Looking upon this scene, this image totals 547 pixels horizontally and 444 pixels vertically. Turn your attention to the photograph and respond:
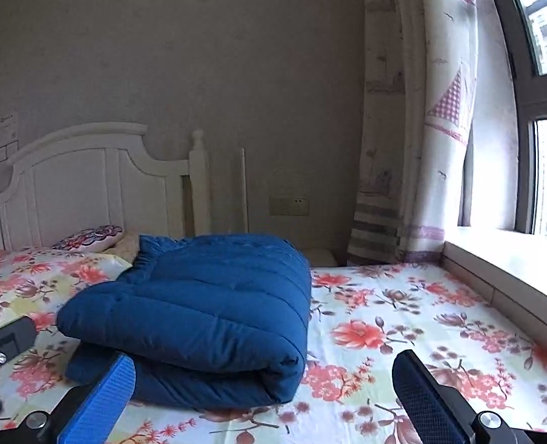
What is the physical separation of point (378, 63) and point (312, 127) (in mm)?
414

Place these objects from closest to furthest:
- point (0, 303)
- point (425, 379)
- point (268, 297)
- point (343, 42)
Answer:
point (425, 379) < point (268, 297) < point (0, 303) < point (343, 42)

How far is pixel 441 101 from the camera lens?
54.7cm

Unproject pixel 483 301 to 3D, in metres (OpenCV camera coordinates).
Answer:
(0.383, 0.128, 0.457)

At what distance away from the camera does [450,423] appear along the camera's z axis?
0.060 metres

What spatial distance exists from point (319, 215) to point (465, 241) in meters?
0.776

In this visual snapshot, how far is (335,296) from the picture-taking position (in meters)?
0.524

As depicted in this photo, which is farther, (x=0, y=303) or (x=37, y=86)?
(x=37, y=86)

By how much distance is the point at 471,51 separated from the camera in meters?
0.525

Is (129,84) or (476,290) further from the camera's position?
(129,84)

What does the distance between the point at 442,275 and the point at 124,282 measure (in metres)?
0.605

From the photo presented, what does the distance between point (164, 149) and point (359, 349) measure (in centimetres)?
126.5

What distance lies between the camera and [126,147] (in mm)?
1339

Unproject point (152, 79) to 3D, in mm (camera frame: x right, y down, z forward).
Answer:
(-564, -703, 1308)

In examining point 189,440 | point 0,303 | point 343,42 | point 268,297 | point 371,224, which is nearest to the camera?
point 189,440

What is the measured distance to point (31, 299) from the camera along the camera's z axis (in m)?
0.454

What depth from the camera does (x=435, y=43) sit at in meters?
0.530

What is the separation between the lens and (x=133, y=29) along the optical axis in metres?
1.270

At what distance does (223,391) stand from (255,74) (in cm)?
132.3

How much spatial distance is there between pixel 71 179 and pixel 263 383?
1.580 meters

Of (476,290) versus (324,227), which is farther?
(324,227)

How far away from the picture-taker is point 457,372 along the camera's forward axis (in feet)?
0.928

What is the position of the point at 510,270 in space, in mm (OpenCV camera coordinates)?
(403, 64, 411)
